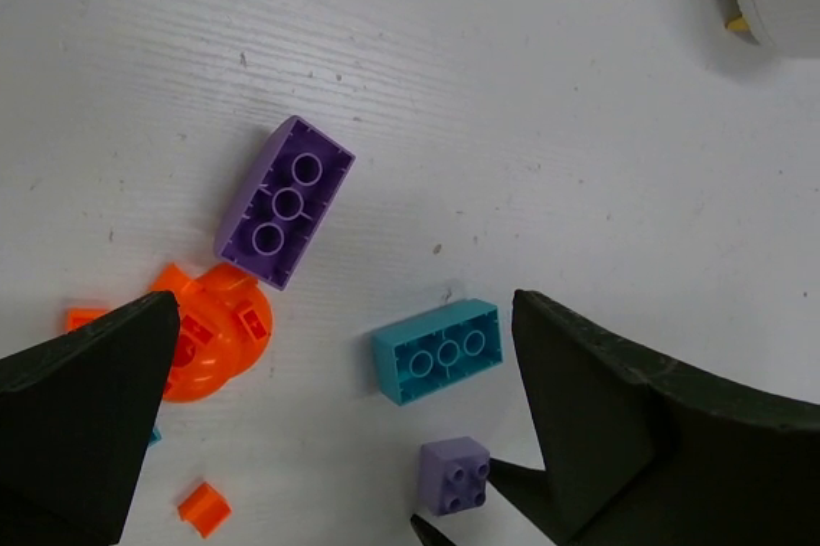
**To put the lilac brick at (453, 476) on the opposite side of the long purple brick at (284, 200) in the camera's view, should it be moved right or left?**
left

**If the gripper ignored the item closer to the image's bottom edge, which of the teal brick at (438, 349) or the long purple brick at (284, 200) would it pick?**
the long purple brick

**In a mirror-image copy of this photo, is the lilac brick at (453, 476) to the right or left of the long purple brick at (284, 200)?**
left

